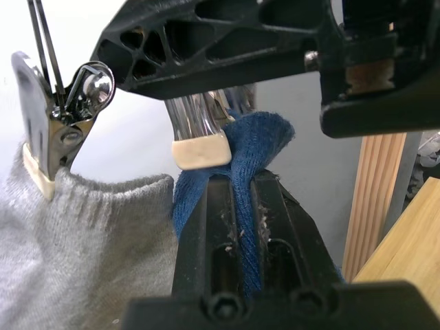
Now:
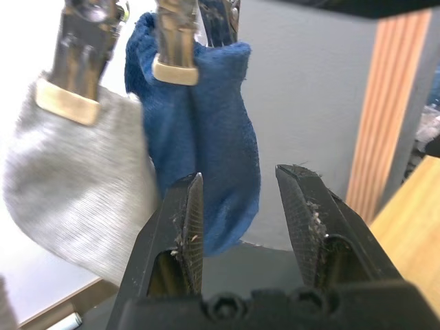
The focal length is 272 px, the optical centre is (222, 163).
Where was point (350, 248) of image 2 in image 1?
on the gripper
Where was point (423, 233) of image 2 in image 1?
[429, 261]
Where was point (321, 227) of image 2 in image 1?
on the gripper
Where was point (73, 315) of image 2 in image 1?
out of view
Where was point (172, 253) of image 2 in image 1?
on the gripper
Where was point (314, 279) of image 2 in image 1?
on the gripper
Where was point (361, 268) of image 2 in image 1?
on the gripper
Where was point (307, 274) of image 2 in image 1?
on the gripper
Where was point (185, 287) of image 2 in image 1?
on the gripper
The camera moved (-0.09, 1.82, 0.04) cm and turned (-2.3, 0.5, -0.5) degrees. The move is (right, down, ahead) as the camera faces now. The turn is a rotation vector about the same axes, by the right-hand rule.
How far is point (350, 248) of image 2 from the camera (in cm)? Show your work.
Same point in image 1: it moves with the camera, so can't triangulate
Depth by eye ≈ 6.3 cm
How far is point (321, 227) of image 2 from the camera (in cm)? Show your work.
Same point in image 1: it moves with the camera, so can't triangulate
Depth by eye ≈ 6.7 cm
